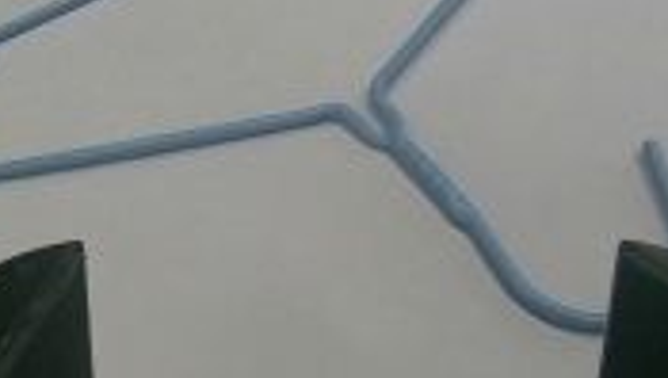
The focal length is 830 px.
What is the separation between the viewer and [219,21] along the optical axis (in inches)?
10.85

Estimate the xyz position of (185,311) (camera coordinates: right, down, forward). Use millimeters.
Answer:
(-38, 31, 207)

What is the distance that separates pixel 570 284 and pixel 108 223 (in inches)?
4.82

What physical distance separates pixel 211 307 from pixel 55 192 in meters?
0.062

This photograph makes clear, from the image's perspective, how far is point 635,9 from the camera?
0.883ft

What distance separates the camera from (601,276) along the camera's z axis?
0.209m

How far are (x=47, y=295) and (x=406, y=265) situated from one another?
0.451 feet

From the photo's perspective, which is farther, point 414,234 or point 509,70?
point 509,70

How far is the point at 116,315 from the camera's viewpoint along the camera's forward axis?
0.207m

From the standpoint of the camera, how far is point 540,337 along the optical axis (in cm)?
19.9

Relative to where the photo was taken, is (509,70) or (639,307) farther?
(509,70)

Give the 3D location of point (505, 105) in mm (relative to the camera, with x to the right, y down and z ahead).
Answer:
(49, -24, 247)

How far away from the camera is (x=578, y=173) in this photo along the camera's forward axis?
0.230m

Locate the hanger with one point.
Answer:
(93, 158)

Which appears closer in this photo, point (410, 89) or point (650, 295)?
point (650, 295)

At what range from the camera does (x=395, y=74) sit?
0.255 meters

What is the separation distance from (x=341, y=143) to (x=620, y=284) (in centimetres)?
14.5

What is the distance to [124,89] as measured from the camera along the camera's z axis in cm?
25.8
